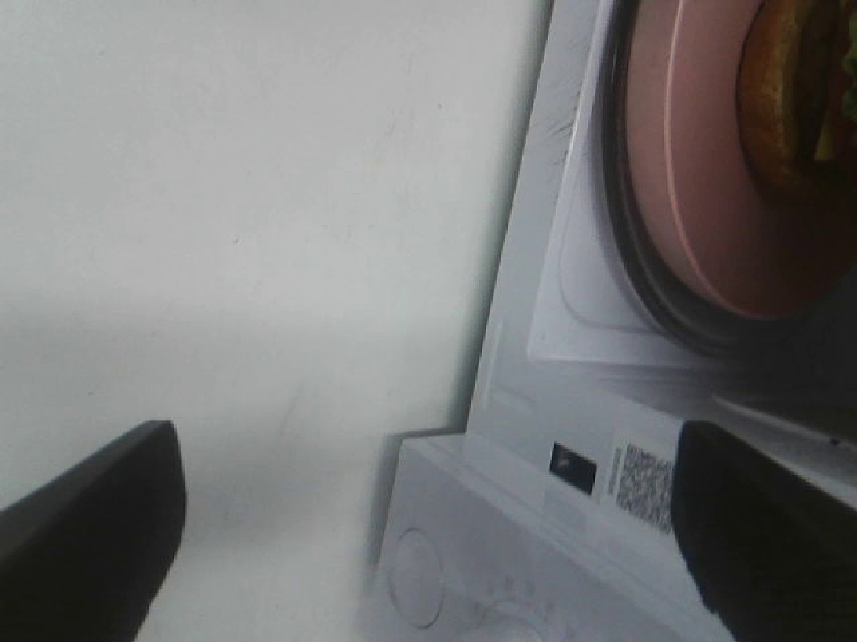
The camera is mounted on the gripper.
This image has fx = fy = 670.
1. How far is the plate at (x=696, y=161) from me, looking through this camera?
28.3 centimetres
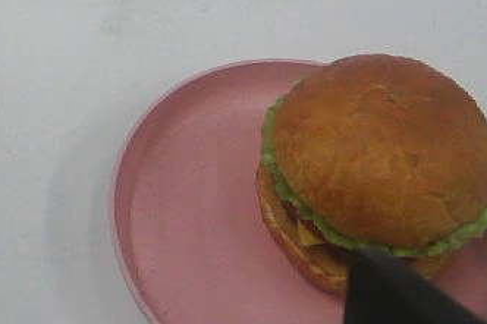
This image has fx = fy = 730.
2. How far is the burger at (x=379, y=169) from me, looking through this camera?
32.6 centimetres
